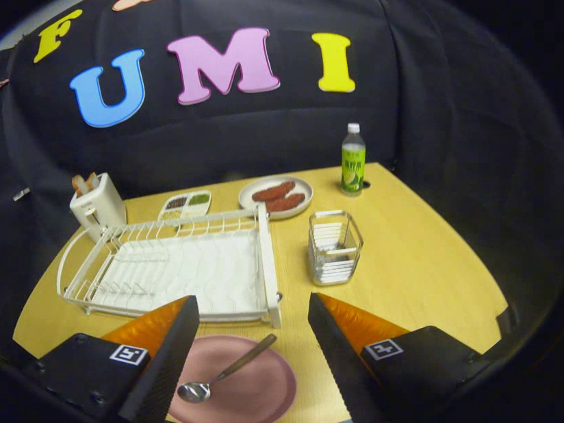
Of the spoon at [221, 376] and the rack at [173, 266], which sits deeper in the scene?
the rack
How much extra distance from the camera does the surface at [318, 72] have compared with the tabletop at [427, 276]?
approx. 30.6 cm
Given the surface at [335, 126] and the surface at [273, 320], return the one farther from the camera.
the surface at [335, 126]
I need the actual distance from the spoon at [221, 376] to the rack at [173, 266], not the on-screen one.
approx. 27.8 cm
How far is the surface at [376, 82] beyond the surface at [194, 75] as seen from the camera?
approx. 14.8 cm
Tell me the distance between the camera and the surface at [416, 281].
approx. 32.5 cm
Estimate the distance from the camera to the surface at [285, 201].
approx. 55.7 cm
